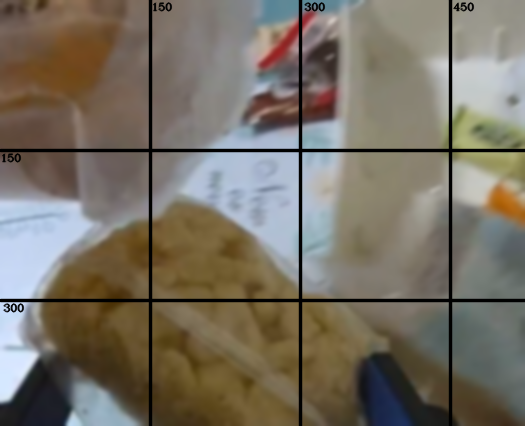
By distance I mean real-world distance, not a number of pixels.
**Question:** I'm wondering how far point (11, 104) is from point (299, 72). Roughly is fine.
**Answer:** Approximately 347 mm.

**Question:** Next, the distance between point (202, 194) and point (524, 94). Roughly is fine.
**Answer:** Approximately 253 mm.

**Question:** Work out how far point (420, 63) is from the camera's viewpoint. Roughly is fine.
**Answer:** Approximately 376 mm.

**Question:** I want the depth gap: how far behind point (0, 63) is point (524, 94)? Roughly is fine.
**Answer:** Approximately 216 mm.

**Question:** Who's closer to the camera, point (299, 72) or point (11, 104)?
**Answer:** Point (11, 104).

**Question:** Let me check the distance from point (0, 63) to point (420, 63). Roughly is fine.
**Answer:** Approximately 368 mm.

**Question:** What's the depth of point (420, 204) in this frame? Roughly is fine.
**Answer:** Approximately 263 mm.

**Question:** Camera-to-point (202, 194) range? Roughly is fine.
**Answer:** Approximately 375 mm.

